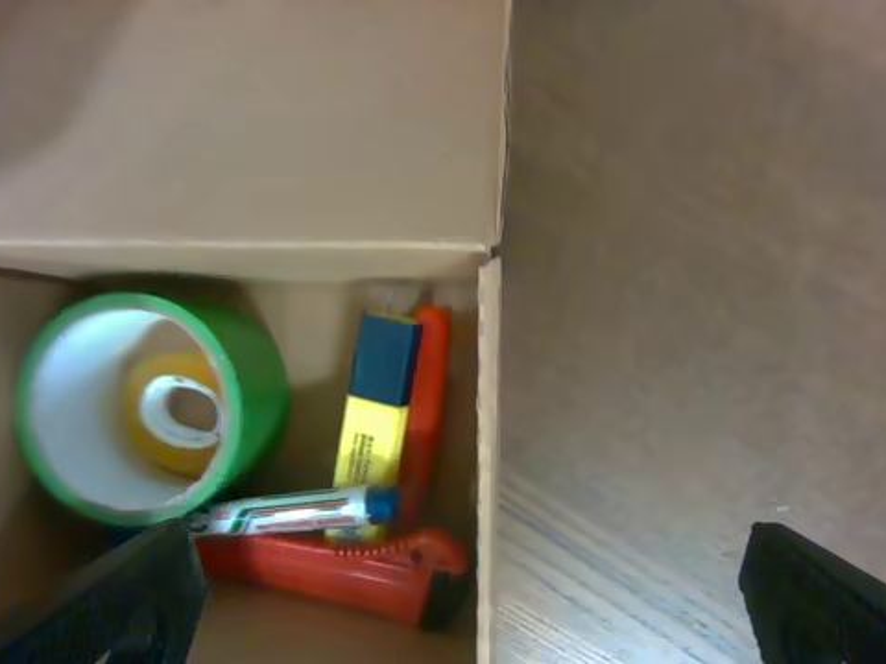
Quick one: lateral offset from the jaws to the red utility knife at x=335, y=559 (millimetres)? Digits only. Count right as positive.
-55
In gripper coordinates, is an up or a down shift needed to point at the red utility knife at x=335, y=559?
down
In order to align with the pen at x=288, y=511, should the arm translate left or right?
left
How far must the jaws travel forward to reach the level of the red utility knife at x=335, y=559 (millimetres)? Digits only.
99
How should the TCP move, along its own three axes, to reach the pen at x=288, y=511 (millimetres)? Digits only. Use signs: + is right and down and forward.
(-72, 87, 106)
